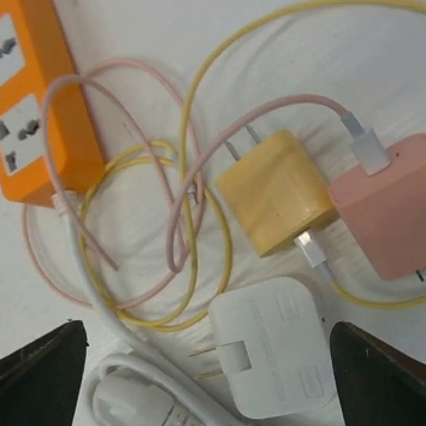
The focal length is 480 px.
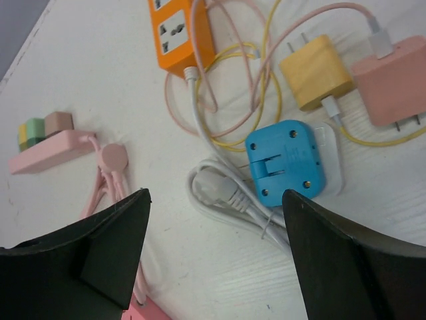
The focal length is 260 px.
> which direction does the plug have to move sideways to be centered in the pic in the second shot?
left
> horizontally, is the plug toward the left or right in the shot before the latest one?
right
